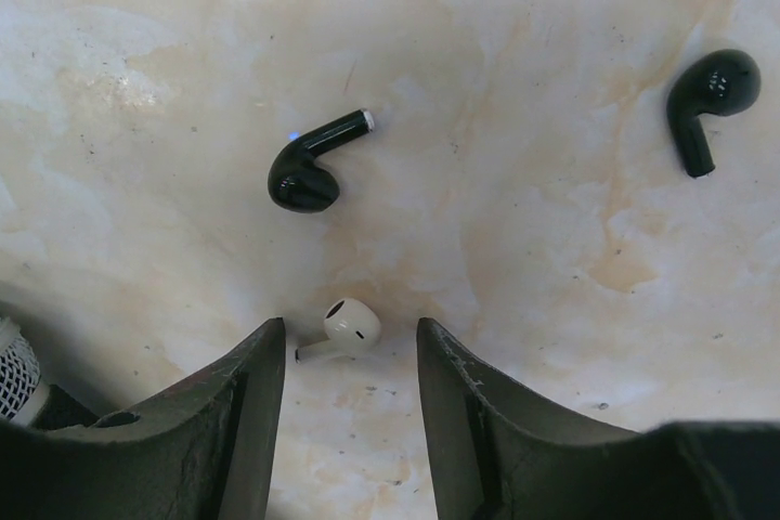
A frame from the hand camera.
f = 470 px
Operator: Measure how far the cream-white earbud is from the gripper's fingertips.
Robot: Estimated at 0.5 cm.
